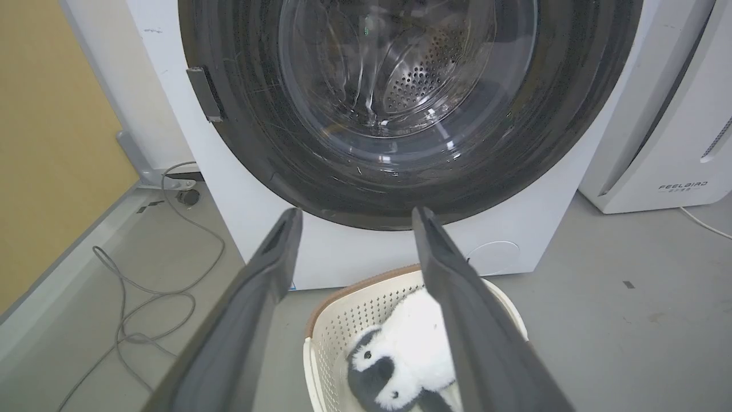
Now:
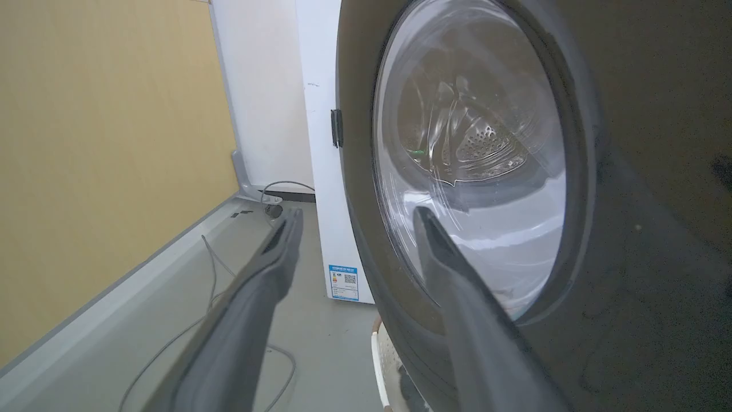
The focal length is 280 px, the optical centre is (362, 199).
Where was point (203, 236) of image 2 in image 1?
[99, 245]
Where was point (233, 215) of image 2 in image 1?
[140, 210]
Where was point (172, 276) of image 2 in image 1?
[71, 299]
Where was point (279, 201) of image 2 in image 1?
[192, 185]
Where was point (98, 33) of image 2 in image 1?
out of view
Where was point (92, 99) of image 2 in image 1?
out of view
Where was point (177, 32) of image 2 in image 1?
out of view
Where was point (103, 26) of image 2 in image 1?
out of view
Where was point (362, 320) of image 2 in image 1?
[299, 310]
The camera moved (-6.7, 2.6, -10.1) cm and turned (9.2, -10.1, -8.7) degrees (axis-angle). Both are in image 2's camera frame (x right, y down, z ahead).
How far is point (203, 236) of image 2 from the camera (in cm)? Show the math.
Same point in image 1: (99, 245)
Lens distortion: too large to triangulate
Estimated depth: about 103.0 cm
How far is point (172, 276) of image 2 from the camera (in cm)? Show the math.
Same point in image 1: (71, 299)
Lens distortion: too large to triangulate
Estimated depth: about 87.2 cm
